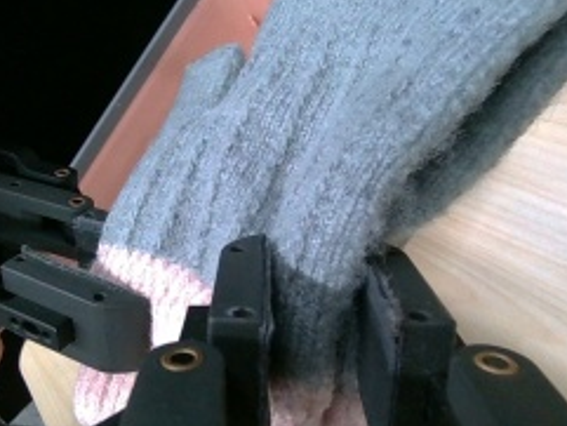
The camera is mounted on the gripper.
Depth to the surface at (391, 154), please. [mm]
91 millimeters

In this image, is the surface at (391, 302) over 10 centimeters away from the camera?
nope

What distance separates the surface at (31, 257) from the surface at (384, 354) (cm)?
10.0 centimeters

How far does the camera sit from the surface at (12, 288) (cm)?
12.9 centimeters

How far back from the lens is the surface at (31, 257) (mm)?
133 millimeters

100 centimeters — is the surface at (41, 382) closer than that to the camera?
yep

